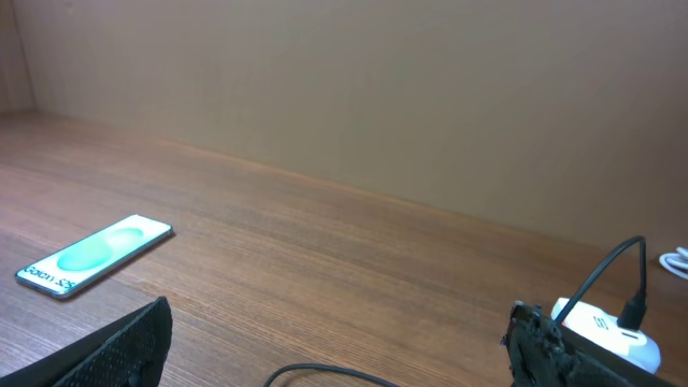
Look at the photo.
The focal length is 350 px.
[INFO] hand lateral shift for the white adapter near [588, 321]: 22.1 centimeters right.
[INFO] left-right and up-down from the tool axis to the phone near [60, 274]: 28.3 centimeters left and 14.8 centimeters down.
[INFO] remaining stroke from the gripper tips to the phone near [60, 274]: 20.8 centimeters.
